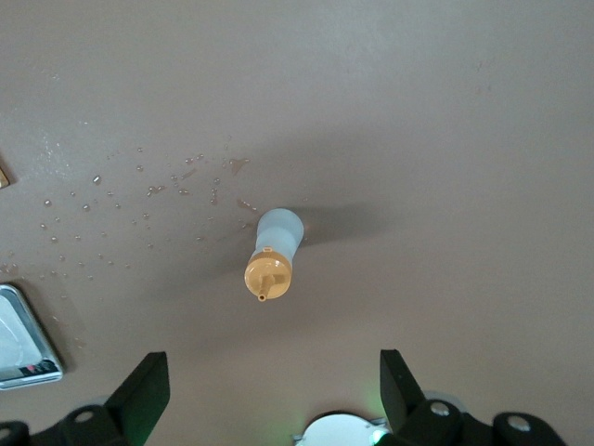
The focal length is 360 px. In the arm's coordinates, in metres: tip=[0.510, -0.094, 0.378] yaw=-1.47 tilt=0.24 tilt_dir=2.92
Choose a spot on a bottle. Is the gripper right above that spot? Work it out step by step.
Bottle: pixel (269, 271)
Going straight down, the gripper lands at: (310, 175)
Offset right in the picture ~ -0.039 m
Offset up in the picture ~ -0.074 m
Picture right, in the arm's axes = (cos(yaw), sin(yaw)) = (cos(-1.47), sin(-1.47)) = (0.101, -0.995)
Picture up, in the arm's axes = (-sin(yaw), cos(yaw)) = (0.995, 0.101)
Move = offset right * picture right + offset up * picture up = -0.039 * (0.101, -0.995) + (-0.074) * (0.995, 0.101) = (-0.078, 0.031) m
Target = tip + move = (0.510, -0.094) + (-0.078, 0.031) = (0.432, -0.063) m
Distance to move = sqrt((-0.078)**2 + 0.031**2) = 0.084 m
Lined up (within 0.02 m)? 0.084 >= 0.02, so no
